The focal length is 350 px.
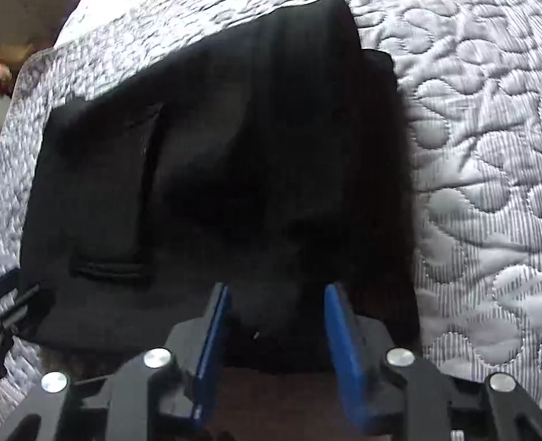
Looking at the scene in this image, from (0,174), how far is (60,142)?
16.52 inches

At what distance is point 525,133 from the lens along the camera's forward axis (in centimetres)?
12.7

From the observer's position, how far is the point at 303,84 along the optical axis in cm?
13.2

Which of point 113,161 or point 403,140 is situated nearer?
point 403,140

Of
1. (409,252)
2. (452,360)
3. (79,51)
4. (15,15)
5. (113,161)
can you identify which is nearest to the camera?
(452,360)

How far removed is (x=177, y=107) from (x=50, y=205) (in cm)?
14.5

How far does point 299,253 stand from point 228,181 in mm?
42

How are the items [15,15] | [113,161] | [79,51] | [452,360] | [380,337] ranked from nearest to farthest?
[380,337] < [452,360] < [113,161] < [79,51] < [15,15]

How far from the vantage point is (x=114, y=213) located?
181 millimetres

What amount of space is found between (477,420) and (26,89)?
2.876 ft

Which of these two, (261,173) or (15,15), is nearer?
(261,173)

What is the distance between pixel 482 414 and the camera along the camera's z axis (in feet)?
0.201

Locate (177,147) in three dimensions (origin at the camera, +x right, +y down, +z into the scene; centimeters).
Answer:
(-4.5, -3.5, 16.2)

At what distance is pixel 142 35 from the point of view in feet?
1.298

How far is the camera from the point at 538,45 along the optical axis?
13.3 cm

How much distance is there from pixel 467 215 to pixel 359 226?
0.052 metres

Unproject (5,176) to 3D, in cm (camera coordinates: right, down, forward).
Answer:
(-45.7, -7.1, 46.9)

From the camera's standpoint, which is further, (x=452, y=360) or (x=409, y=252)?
(x=409, y=252)

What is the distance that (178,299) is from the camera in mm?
149

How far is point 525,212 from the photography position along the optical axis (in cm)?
11.8

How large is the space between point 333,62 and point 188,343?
11.5cm

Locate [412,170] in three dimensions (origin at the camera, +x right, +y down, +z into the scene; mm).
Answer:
(66, -23, 154)

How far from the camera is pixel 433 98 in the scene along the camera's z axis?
0.158 metres
